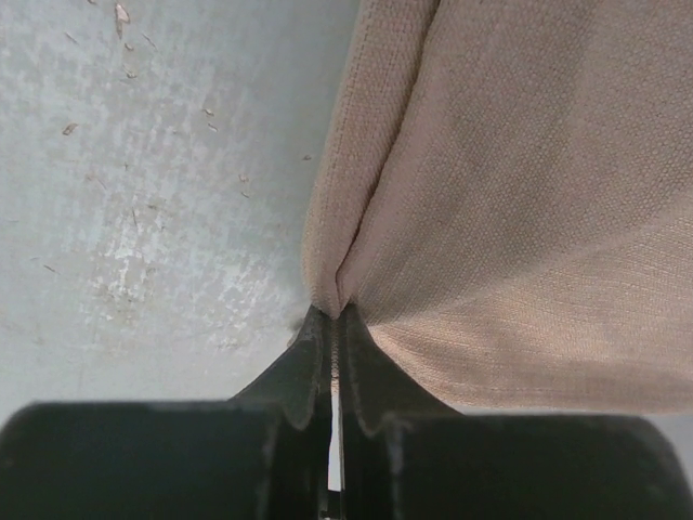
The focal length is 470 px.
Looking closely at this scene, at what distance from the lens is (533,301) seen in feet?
0.494

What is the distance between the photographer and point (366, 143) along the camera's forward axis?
109mm

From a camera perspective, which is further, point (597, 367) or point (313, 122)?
point (597, 367)

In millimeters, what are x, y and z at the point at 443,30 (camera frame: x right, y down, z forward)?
(20, -46, 94)

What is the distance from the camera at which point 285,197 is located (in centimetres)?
12.1

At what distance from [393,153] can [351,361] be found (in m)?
0.050

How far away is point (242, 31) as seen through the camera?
93 millimetres

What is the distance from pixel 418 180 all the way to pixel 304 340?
4.8cm

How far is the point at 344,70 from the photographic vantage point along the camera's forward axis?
99 millimetres

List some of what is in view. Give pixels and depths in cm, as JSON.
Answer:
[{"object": "napkin", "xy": [582, 195], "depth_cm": 12.0}]

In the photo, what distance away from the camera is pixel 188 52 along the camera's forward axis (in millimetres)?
95

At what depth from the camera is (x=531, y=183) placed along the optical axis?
118 millimetres

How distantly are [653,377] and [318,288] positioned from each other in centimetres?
14.8

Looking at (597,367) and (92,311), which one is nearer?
(92,311)

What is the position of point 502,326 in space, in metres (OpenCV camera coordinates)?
(0.053, 0.023, 0.159)

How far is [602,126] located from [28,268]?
0.508 feet

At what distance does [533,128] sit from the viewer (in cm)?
10.9

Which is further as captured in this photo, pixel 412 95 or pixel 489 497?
pixel 412 95
